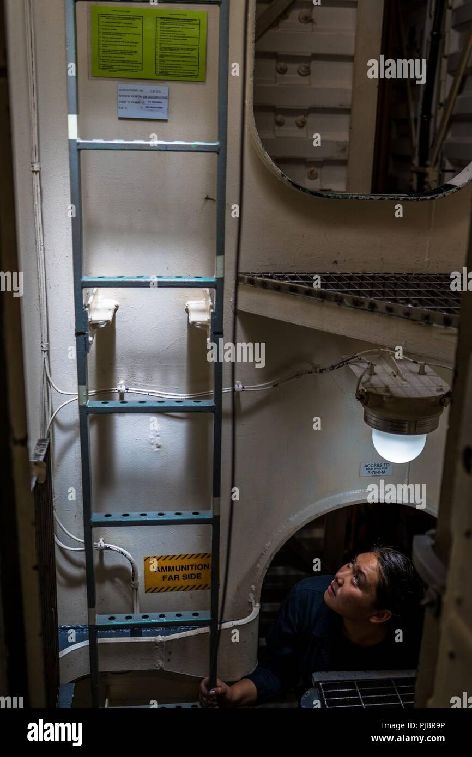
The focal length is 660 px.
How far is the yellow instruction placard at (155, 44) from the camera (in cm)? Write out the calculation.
Opposite edges: (89, 41), (206, 46)
True span ≈ 37.1 cm
Span in the image = √((206 - 89)² + (46 - 41)²) = 117 px
Depth = focal length · true span / span in the image = 660 · 37.1 / 117 = 209.3 cm
